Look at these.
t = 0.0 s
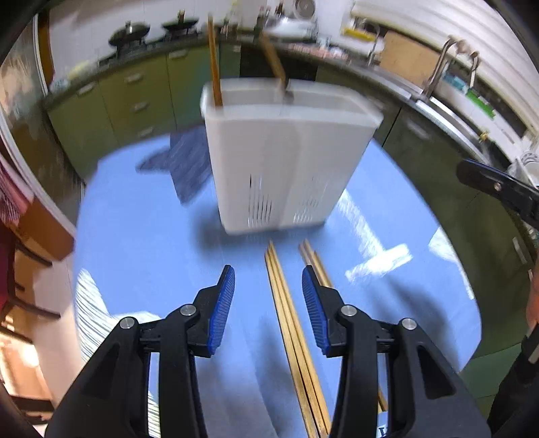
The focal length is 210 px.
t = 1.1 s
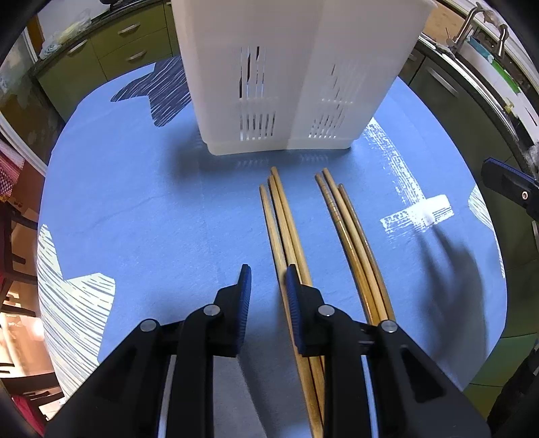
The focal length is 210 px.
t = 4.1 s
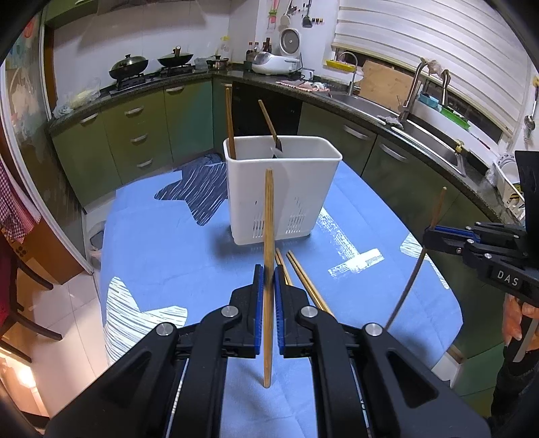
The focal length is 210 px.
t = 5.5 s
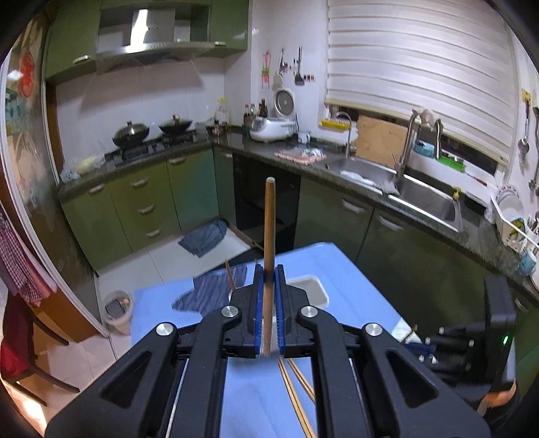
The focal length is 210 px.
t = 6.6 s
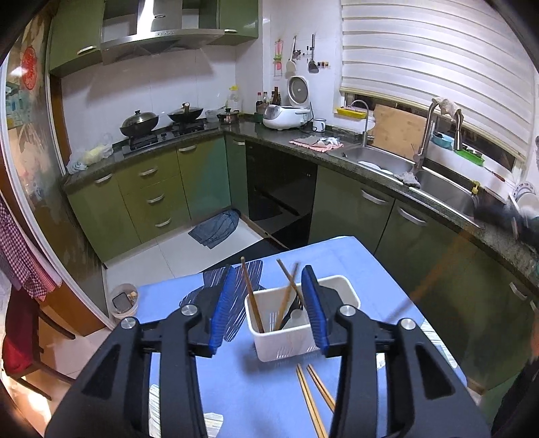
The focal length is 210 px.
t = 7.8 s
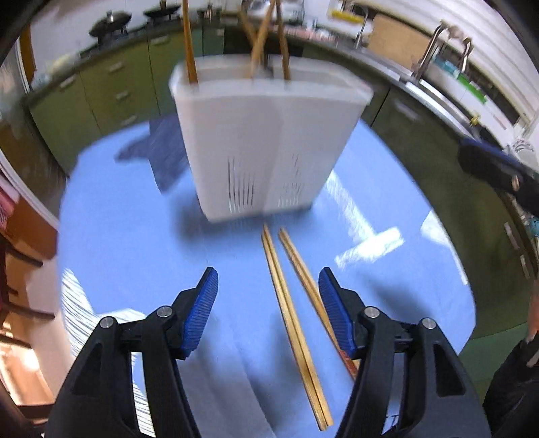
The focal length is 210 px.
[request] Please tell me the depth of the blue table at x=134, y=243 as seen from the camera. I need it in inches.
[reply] approximately 8.0 in
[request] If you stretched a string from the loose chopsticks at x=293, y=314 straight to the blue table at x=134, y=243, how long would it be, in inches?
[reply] approximately 7.5 in
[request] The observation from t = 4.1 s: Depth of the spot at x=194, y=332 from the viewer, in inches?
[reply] approximately 2.7 in
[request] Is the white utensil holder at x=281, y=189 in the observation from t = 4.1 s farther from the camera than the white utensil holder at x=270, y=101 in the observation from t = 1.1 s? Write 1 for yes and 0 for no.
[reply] 1
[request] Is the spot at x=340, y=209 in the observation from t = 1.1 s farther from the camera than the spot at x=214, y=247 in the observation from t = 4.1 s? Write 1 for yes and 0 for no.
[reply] 0
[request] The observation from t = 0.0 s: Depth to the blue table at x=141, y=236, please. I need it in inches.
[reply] approximately 9.2 in
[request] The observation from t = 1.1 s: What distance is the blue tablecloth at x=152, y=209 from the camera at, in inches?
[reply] approximately 5.7 in
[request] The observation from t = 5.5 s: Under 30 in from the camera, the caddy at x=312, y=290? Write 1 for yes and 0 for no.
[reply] 1
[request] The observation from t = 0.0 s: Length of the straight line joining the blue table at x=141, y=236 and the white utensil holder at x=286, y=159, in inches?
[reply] approximately 8.1 in
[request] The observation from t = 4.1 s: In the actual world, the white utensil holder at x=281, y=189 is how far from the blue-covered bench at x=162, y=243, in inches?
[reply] approximately 8.6 in
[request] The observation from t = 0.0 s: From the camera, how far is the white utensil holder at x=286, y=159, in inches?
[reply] approximately 6.2 in
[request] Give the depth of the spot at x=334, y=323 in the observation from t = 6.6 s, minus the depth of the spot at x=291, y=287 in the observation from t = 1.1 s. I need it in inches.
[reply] -1.1 in
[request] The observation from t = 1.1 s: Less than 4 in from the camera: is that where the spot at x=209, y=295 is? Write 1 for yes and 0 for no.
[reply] 0
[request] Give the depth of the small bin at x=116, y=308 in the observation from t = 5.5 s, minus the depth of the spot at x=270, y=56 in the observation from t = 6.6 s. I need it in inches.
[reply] -19.1 in
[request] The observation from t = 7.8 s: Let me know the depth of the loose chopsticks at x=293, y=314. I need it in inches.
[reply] approximately 7.4 in
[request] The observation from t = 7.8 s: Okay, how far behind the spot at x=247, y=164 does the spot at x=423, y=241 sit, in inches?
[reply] approximately 3.7 in
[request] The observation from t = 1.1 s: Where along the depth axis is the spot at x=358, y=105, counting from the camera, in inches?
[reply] approximately 4.8 in
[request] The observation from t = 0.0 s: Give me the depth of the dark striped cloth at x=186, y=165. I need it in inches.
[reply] approximately 12.2 in
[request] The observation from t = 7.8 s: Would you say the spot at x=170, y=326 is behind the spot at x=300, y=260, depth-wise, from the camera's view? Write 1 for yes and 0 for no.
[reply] 0
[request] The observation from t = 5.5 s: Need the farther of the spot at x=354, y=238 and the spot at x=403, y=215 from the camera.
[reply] the spot at x=354, y=238
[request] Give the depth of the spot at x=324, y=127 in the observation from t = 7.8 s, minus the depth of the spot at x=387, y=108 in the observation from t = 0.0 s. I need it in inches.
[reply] -17.3 in
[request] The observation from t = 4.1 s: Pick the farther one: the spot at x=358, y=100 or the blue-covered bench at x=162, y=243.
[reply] the spot at x=358, y=100
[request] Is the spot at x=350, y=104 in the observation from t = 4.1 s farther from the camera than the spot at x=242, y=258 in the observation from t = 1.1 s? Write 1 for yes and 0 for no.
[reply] 1
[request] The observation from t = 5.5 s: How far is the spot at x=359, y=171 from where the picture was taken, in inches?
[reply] approximately 39.0 in
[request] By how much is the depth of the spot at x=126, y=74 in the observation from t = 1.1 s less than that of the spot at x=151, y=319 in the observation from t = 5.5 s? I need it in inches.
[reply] 6.9 in
